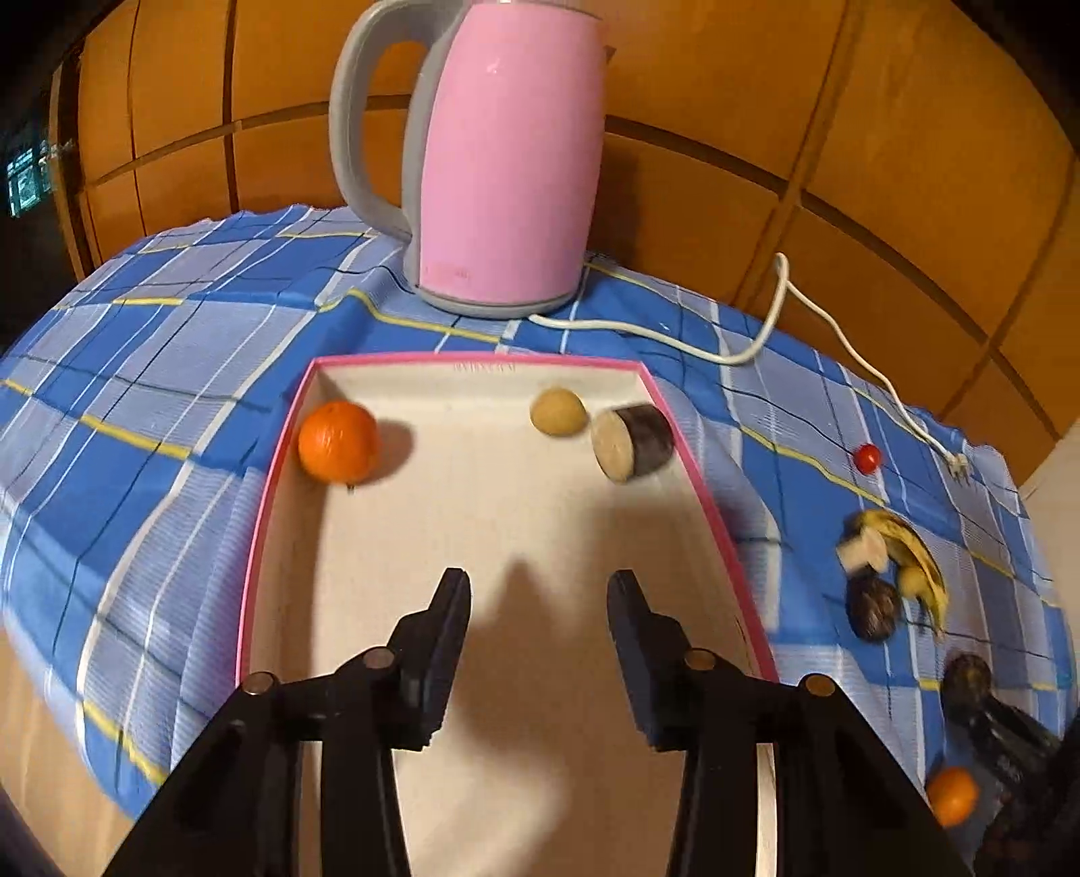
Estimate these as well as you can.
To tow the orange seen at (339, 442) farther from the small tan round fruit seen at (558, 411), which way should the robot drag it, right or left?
left
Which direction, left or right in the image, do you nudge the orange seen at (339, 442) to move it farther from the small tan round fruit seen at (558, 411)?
left
